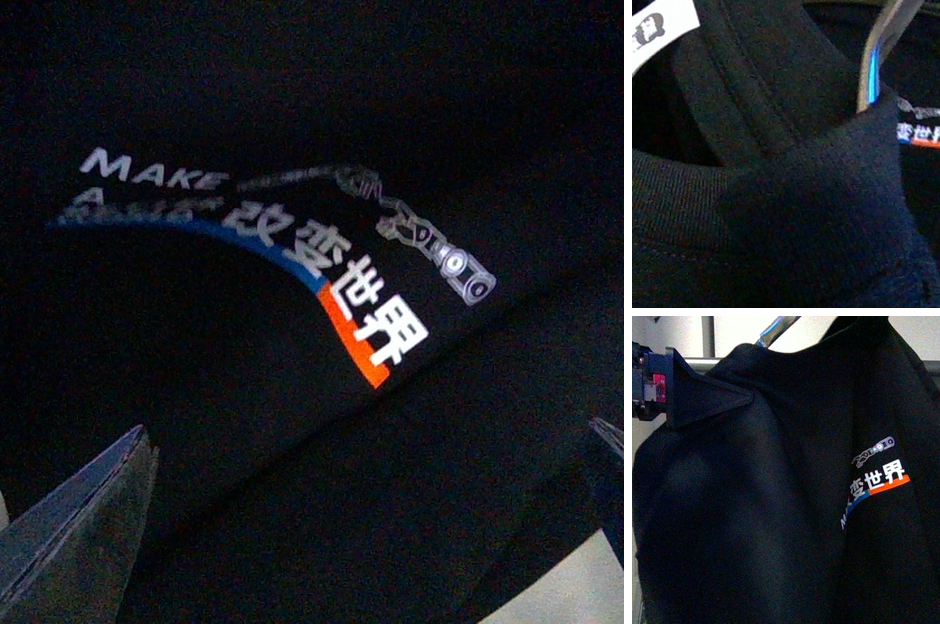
Tell me the distance from the camera to the collar located at column 632, row 198.
Looks like 0.095 metres.
For this image, determine the depth of the point at column 710, row 45.
Approximately 0.110 metres.
What's the range from the camera to the point at column 697, row 16?
Roughly 0.115 metres from the viewpoint.
Say whether the point at column 851, row 274 sits closer to the lens than the point at column 717, row 274 does. Reply YES or NO.
YES.
Find the distance between the point at column 679, row 262 and the camera.
Looks like 0.093 metres.
What depth would a depth sensor at the camera report for the point at column 733, row 94?
It's about 0.104 metres away.
Please compute the straight-line distance between the collar located at column 632, row 198 and the point at column 697, row 16.
Best guess: 0.046 metres.
